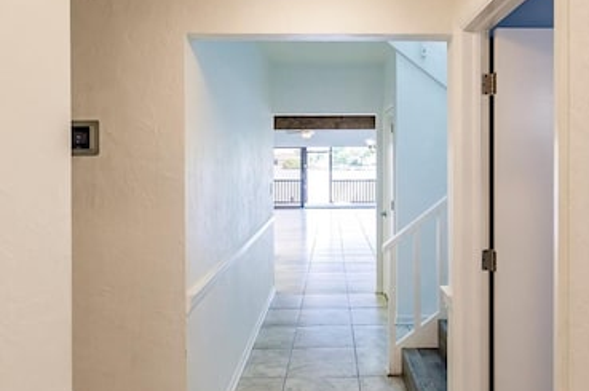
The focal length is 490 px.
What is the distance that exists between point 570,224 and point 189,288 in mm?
1679

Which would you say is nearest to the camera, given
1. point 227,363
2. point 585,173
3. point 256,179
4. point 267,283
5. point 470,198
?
point 585,173

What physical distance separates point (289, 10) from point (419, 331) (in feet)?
7.63

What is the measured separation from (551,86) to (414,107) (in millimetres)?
2226

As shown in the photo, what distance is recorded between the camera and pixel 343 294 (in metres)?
5.56

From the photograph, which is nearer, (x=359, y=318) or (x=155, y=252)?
(x=155, y=252)

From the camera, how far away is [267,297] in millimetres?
5007

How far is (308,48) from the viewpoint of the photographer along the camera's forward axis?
15.8 ft

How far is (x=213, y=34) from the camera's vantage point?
2142 mm

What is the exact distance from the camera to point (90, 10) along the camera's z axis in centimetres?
216

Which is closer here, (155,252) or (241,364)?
(155,252)

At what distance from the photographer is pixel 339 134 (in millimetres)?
12931

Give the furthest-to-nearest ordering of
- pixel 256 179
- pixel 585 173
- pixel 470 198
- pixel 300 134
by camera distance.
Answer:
pixel 300 134 → pixel 256 179 → pixel 470 198 → pixel 585 173

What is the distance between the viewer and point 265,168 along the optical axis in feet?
15.8

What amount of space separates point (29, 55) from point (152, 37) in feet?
3.81

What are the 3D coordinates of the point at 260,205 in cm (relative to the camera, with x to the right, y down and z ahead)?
(-28, 8, 449)

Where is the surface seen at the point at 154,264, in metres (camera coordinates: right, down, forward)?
(-0.59, 0.29, 2.23)

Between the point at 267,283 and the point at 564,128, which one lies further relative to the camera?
the point at 267,283

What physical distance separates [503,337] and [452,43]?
4.07ft

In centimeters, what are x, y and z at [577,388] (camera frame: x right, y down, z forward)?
(62, 42, 104)

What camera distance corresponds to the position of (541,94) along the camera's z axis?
6.14 ft

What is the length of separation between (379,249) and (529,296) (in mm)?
3668

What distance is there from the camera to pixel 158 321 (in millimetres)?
2249
